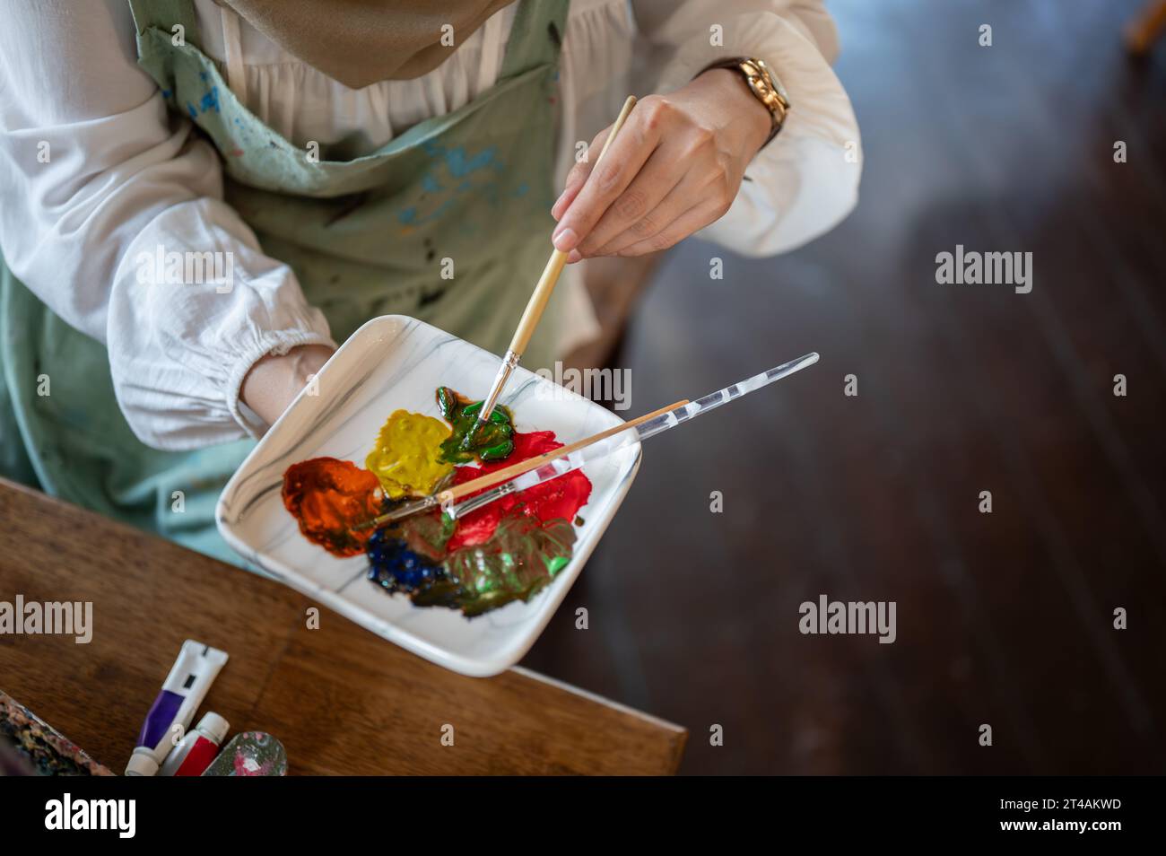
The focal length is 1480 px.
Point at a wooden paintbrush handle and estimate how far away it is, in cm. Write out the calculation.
Position in the image: (556, 259)
Endpoints: (514, 353), (630, 96)
Apparent size = √((630 - 514)² + (353 - 96)²) = 282 px
Physical size ≈ 16.2 cm
Depth = focal length · physical size / apparent size = 1480 · 16.2 / 282 = 85.0 cm
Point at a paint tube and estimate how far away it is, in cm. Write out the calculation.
Position in the image: (175, 704)
Endpoints: (134, 774), (209, 646)
Apparent size = √((209 - 134)² + (774 - 646)²) = 148 px
Physical size ≈ 8.3 cm
Depth = focal length · physical size / apparent size = 1480 · 8.3 / 148 = 83.0 cm
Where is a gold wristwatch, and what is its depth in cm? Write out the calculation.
Position in the image: (761, 88)
Endpoints: (735, 57), (785, 123)
Apparent size = √((785 - 735)² + (123 - 57)²) = 83 px
Physical size ≈ 5.3 cm
Depth = focal length · physical size / apparent size = 1480 · 5.3 / 83 = 94.5 cm
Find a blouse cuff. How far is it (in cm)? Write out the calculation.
Position in the image: (253, 357)
Endpoints: (231, 414), (294, 330)
Apparent size = √((294 - 231)² + (414 - 330)²) = 105 px
Physical size ≈ 6.2 cm
Depth = focal length · physical size / apparent size = 1480 · 6.2 / 105 = 87.4 cm
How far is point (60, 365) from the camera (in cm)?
101.9
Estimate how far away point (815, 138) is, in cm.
101.1
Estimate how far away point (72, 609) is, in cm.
85.4
